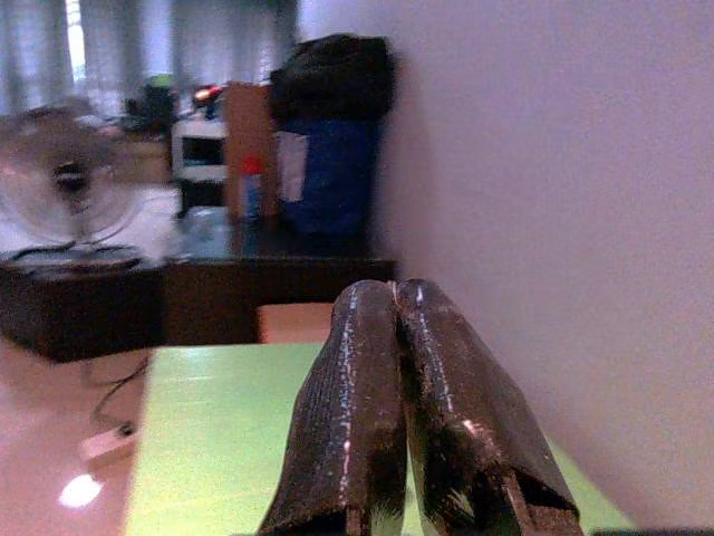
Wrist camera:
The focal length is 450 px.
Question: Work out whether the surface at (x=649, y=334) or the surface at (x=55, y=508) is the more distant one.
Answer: surface at (x=55, y=508)

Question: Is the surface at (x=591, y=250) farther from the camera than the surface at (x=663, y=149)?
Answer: yes

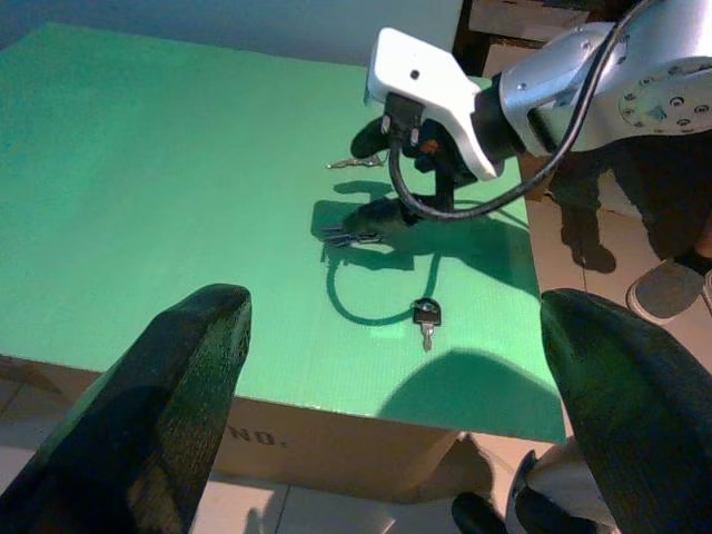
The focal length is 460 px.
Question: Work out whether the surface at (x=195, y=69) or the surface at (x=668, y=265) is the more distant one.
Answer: surface at (x=668, y=265)

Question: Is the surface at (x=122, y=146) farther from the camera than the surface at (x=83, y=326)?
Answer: yes

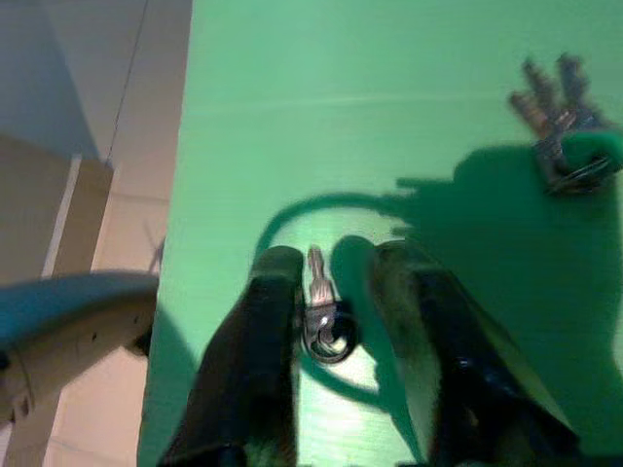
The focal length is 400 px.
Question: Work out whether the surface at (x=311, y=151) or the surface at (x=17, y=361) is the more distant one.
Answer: surface at (x=17, y=361)

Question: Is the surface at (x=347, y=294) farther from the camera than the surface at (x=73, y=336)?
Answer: no

